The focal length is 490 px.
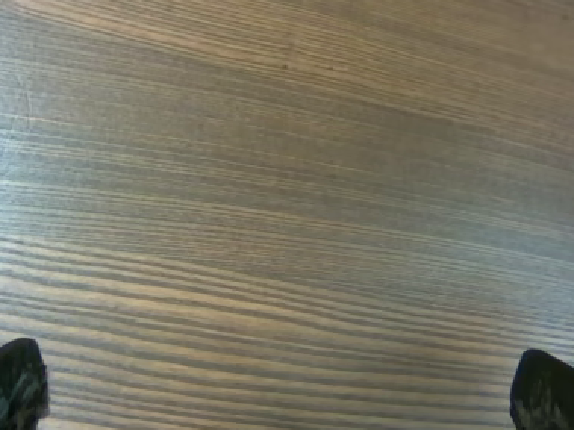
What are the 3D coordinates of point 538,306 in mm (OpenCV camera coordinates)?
(169, 61, 331)

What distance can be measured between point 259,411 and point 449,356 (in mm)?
123

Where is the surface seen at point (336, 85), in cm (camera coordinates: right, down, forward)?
(3.2, -8.2, 30.8)

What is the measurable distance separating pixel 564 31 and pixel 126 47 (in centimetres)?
31.4

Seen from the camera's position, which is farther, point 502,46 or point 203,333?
point 502,46

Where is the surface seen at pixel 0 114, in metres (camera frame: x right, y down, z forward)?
(-0.152, -0.053, 0.257)

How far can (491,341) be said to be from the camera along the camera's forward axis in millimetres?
320

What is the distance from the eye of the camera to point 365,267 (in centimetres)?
30.2

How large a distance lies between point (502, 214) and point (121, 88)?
0.25m

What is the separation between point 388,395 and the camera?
29.9cm

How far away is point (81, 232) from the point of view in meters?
0.26

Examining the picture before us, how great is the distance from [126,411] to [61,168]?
133mm

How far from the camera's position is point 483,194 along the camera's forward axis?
328 millimetres

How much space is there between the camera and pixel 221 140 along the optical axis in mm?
286

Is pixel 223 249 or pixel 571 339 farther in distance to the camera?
pixel 571 339

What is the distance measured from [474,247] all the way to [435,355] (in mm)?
74

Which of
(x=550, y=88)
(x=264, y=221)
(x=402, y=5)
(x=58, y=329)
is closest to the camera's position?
(x=58, y=329)

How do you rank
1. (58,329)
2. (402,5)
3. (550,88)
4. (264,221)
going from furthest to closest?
(550,88), (402,5), (264,221), (58,329)

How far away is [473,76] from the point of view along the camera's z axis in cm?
33.5

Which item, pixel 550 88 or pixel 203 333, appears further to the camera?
pixel 550 88

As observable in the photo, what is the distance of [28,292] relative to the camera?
0.25m

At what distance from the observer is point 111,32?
0.904 feet

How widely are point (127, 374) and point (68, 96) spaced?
15.4 centimetres
